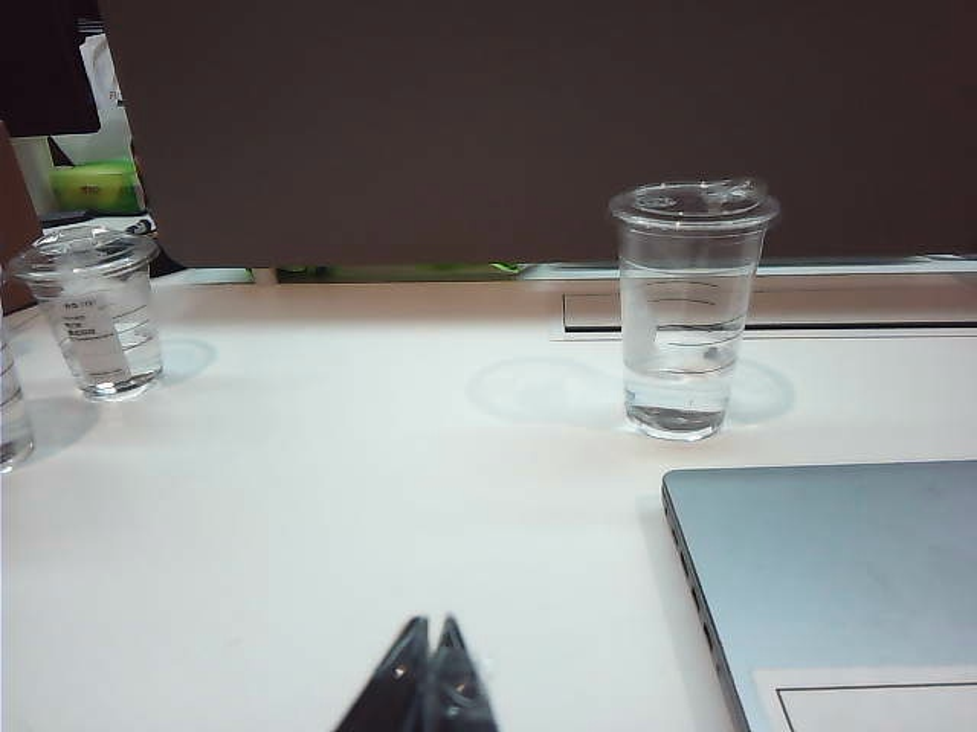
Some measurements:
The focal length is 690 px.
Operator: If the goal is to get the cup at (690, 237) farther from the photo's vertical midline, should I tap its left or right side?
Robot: left
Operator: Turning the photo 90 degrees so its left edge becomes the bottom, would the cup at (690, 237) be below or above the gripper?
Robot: above
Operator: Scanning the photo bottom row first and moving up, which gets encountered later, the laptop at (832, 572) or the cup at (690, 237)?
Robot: the cup
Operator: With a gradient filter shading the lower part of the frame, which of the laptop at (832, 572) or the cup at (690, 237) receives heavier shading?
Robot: the laptop
